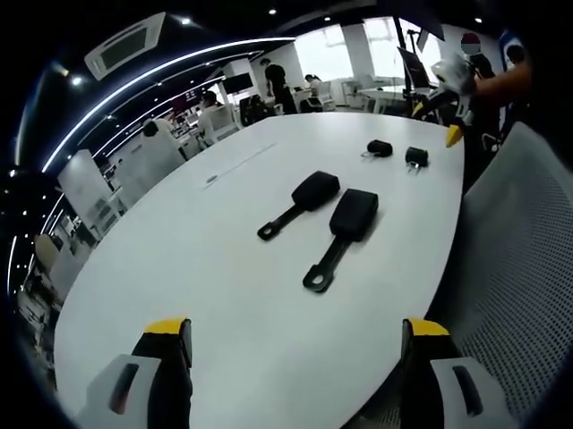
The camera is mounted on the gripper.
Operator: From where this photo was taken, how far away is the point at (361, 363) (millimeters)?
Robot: 132 millimeters
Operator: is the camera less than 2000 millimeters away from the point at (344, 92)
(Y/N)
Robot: N
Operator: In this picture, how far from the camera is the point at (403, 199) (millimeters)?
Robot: 261 millimeters
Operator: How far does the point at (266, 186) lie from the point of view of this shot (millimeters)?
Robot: 387 millimeters
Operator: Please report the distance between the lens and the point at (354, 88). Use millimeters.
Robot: 3147 millimeters
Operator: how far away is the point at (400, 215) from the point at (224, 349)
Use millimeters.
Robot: 284 millimeters
